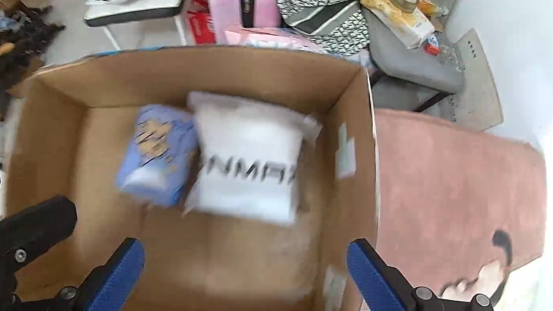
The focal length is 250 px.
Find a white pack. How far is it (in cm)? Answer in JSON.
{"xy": [250, 158], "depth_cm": 19.3}
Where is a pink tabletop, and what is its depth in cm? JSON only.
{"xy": [445, 186], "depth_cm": 24.7}
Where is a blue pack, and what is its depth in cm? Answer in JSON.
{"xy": [156, 154], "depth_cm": 23.1}
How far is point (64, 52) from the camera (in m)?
1.153
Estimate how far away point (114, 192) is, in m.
0.252
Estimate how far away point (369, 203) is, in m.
0.148
